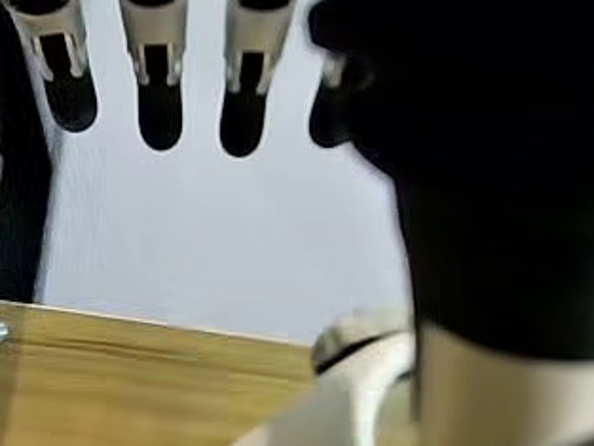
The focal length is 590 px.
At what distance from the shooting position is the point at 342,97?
7.7 centimetres

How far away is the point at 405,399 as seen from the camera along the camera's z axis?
0.488 ft

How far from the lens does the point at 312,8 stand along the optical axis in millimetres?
68

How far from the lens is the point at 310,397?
0.145m

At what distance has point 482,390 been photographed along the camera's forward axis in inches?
2.58

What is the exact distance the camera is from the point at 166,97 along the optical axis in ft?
0.557

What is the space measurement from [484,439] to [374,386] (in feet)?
0.207

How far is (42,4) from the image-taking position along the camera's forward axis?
0.409ft

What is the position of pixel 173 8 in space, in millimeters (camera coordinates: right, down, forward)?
(-27, -46, 130)

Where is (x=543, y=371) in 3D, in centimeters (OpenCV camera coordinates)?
(2.5, 1.6, 6.3)

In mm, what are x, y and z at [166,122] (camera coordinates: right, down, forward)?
(-39, -29, 175)

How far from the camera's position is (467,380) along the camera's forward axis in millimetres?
66

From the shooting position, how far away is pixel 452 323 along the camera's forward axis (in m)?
0.063

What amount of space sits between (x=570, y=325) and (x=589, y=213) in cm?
1.1
